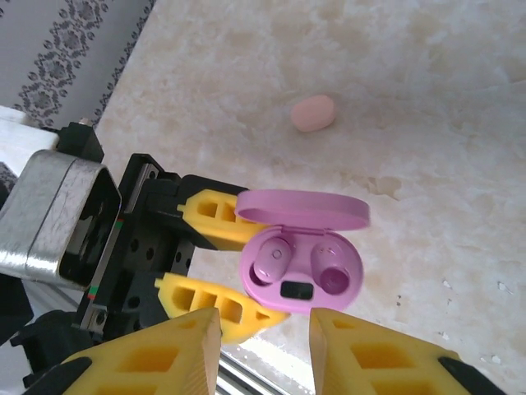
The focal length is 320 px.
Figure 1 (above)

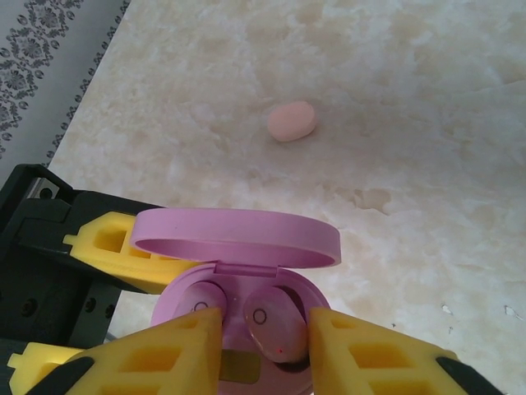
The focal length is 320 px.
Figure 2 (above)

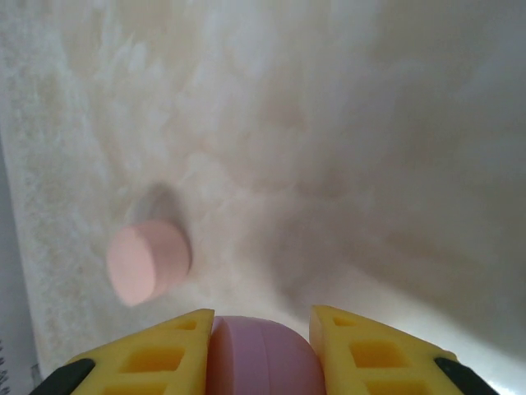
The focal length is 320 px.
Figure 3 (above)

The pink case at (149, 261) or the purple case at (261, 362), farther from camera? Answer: pink case
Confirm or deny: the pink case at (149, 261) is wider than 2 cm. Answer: yes
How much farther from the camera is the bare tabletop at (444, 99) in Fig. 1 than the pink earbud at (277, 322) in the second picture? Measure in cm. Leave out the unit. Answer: 30.0
